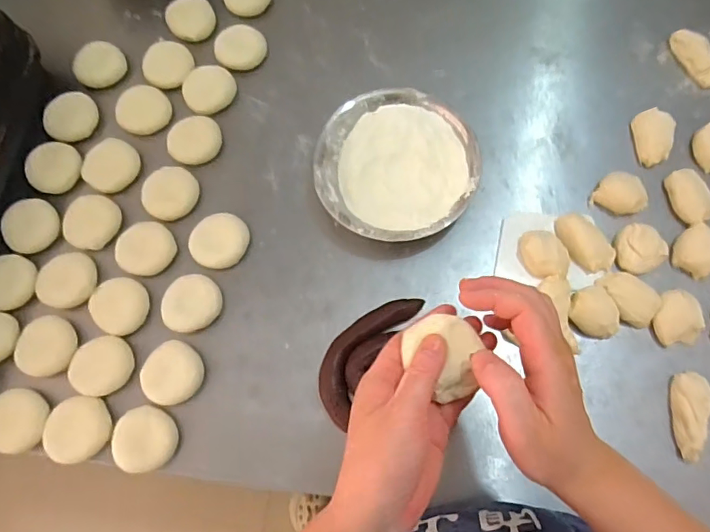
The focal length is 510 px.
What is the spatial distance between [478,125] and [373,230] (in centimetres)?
21.5

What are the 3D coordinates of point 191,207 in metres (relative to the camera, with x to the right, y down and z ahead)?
(-0.200, -0.072, 0.655)

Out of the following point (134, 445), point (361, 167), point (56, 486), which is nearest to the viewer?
point (134, 445)

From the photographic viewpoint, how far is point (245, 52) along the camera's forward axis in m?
0.70

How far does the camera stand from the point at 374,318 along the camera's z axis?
575 millimetres

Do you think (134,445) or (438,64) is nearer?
(134,445)

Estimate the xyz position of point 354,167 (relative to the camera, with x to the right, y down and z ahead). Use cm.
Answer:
(0.0, -12.1, 63.1)

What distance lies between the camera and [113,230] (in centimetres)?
65.2

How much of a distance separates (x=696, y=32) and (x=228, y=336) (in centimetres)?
72.6

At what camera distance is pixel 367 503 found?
0.29m

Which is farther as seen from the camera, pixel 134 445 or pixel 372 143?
pixel 372 143

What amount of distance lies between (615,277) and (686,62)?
0.33m

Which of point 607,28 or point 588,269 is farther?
point 607,28

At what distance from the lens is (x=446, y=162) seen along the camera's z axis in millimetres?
609

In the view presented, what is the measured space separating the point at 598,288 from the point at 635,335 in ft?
0.25

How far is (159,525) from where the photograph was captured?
152.1cm

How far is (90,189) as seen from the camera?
672 mm

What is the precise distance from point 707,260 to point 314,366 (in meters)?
0.47

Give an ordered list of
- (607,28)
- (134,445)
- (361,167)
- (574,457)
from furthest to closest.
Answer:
1. (607,28)
2. (361,167)
3. (134,445)
4. (574,457)

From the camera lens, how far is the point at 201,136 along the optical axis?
2.176 ft

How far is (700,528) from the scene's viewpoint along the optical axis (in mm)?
305

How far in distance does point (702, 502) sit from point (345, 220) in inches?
19.15

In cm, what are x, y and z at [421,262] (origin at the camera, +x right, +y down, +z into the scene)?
(8.0, -0.5, 61.6)
